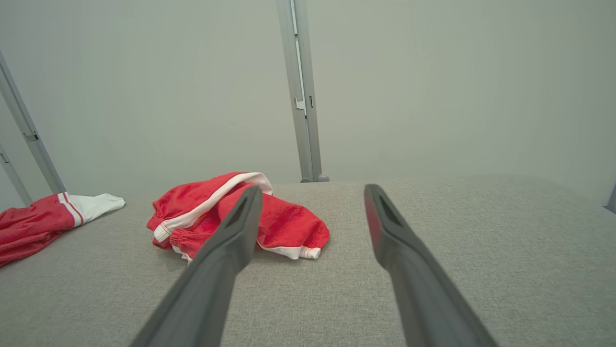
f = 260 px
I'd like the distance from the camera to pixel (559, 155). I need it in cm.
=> 77.0
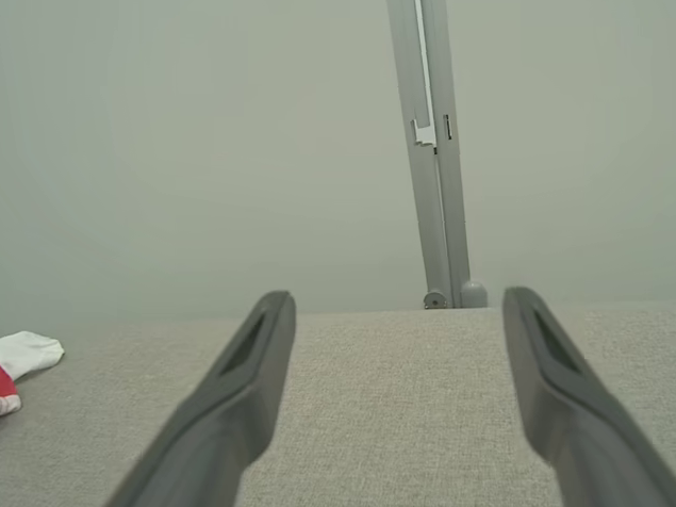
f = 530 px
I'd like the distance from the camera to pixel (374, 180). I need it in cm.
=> 79.0
